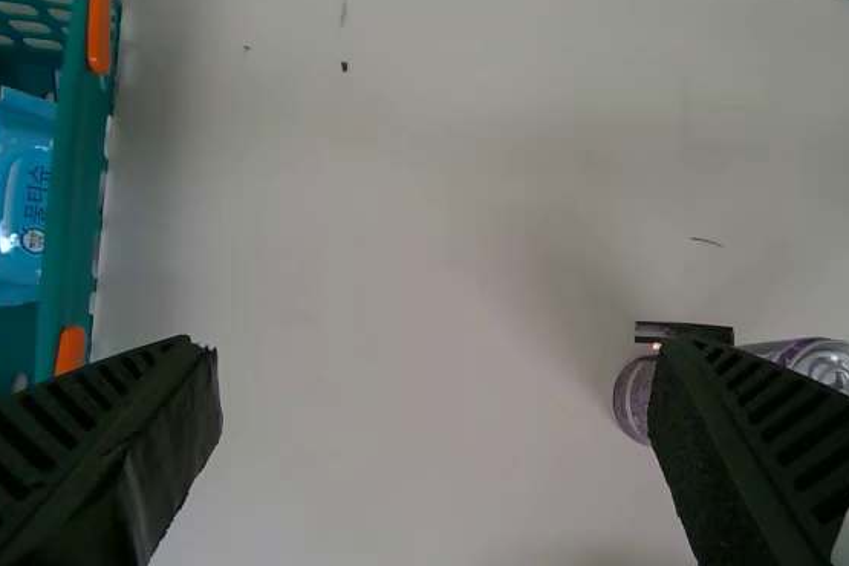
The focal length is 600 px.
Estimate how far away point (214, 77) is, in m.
0.348
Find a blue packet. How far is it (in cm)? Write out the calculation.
Position in the image: (19, 118)
Opposite edges: (21, 92), (21, 303)
Apparent size = 303 - 92 = 211 px
Real size ≈ 14.6 cm
Distance from the camera = focal length × real size / apparent size = 600 × 14.6 / 211 = 41.5 cm
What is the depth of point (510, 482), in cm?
35.0
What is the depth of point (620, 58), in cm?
40.0
